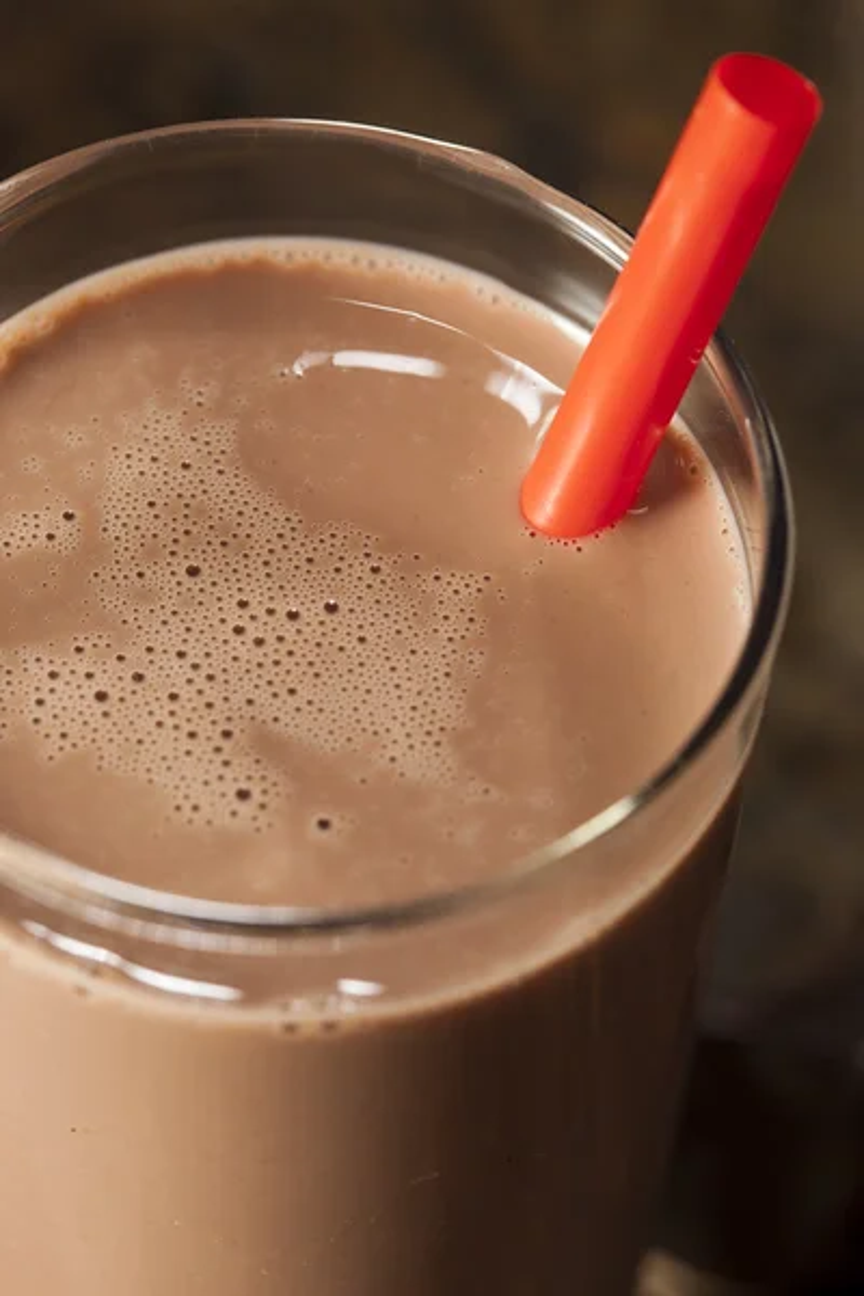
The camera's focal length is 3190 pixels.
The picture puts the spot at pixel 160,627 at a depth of 30.4 centimetres.
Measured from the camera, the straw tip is 27.8 centimetres away.
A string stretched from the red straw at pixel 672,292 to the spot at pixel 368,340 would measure 5.5 centimetres.
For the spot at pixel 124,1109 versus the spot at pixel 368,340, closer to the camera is the spot at pixel 124,1109.
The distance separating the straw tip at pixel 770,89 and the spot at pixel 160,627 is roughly 7.7 centimetres.
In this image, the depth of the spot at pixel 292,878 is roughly 28.6 centimetres.
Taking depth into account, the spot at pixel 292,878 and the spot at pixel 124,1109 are 2.7 centimetres apart.
